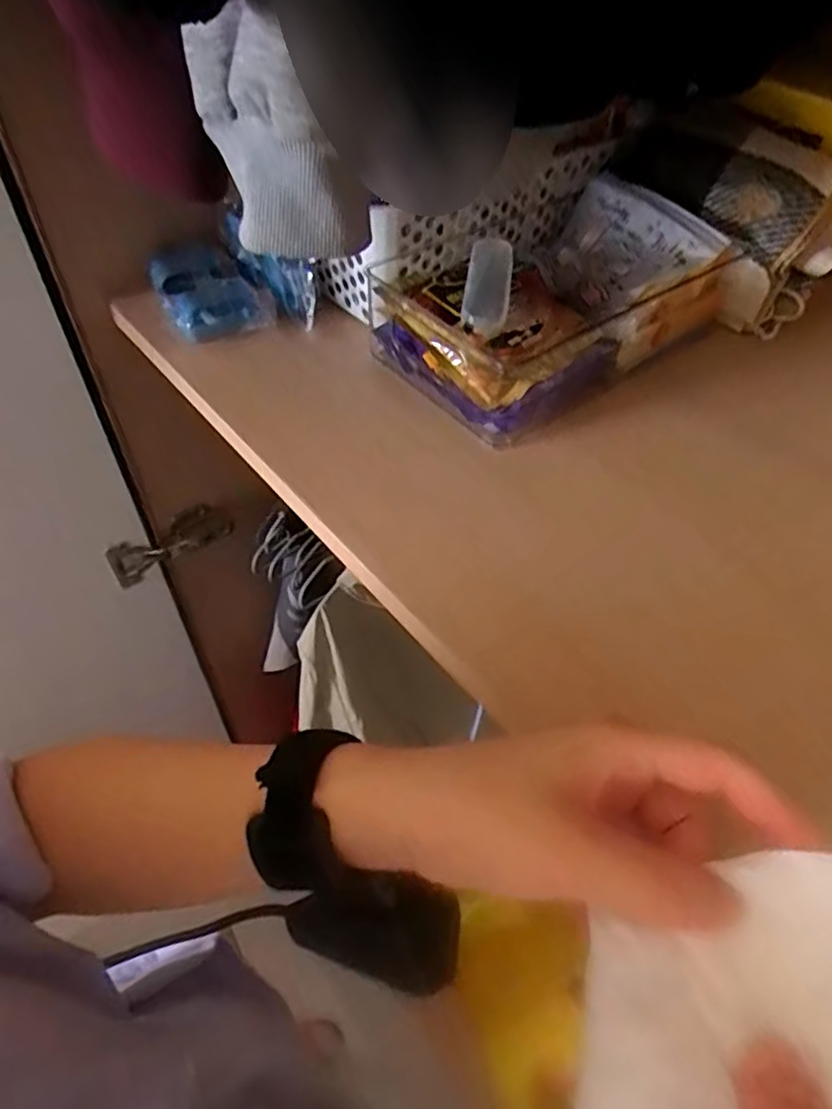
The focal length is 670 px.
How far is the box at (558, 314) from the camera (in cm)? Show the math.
Endpoints: (401, 376), (719, 231)
Actual size ~ 24.4 cm
Size in the image = sqrt((719 - 401)**2 + (376 - 231)**2) = 349 px
Depth = focal length * actual size / size in the image = 670 * 24.4 / 349 = 46.8 cm
